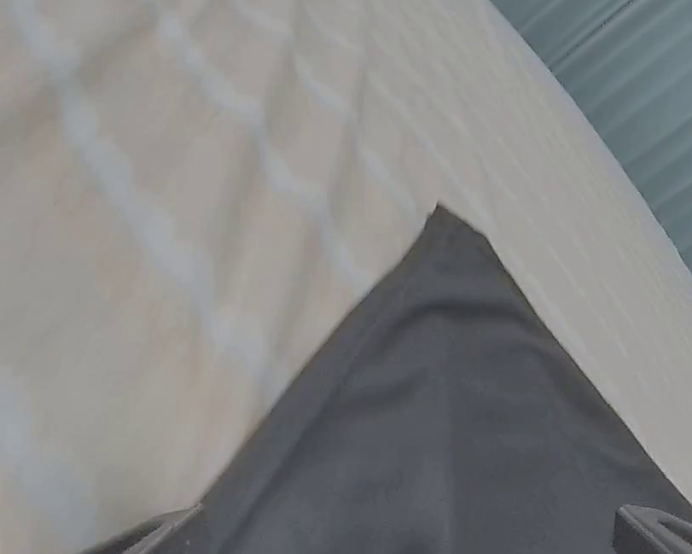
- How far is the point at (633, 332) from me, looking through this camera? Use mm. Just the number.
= 426
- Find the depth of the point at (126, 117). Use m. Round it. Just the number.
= 0.18
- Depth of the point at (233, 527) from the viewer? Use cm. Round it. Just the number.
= 12
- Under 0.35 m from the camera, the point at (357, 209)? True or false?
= True.
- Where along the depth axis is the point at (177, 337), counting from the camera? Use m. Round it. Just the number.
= 0.15
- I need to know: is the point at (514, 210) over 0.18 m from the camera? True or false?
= True.
